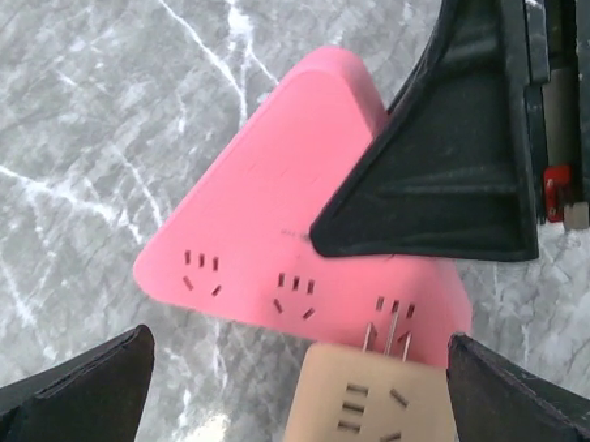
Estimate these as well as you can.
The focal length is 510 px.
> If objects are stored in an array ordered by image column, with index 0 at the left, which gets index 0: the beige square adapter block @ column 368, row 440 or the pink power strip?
the pink power strip
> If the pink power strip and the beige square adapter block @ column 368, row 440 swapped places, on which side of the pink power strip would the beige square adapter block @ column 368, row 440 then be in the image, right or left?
left
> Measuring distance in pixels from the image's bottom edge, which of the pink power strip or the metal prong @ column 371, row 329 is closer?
the metal prong
